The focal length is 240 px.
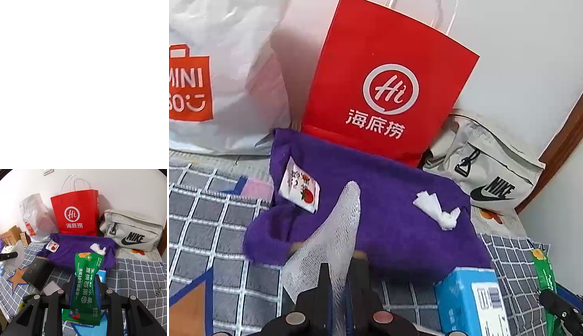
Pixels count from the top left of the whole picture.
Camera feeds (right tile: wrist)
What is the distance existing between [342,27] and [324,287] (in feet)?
1.043

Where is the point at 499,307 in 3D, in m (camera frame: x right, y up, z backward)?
(0.176, -0.175, -0.257)

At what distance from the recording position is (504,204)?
53.3 centimetres

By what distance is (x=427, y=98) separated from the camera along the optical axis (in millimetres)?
376

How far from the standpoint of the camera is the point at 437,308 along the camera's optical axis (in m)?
0.285

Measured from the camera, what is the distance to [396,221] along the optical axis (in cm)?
37.4

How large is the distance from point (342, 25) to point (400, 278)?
1.124ft

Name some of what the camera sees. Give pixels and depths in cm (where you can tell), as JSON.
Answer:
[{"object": "purple towel", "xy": [379, 219], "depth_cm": 35.9}, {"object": "white MINISO bag", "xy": [209, 66], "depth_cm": 20.4}, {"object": "white mesh foam sleeve", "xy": [330, 234]}, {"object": "red paper bag", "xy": [383, 89], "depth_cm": 35.8}, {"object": "crumpled white tissue", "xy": [437, 207], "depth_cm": 41.4}, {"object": "blue box", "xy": [477, 313], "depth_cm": 23.7}]

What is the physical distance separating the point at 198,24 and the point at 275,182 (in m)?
0.218

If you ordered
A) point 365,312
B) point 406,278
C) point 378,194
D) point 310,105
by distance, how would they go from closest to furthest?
point 365,312 → point 406,278 → point 310,105 → point 378,194

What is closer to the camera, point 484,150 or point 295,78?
point 295,78

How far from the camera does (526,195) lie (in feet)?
1.777

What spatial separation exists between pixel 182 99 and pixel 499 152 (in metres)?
0.551

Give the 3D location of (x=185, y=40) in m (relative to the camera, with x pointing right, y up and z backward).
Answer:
(-0.194, 0.154, -0.177)

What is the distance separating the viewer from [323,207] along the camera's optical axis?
0.329 meters

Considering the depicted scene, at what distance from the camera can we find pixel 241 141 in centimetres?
30.5

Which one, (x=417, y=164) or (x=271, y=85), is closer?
(x=271, y=85)

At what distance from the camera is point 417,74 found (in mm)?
348
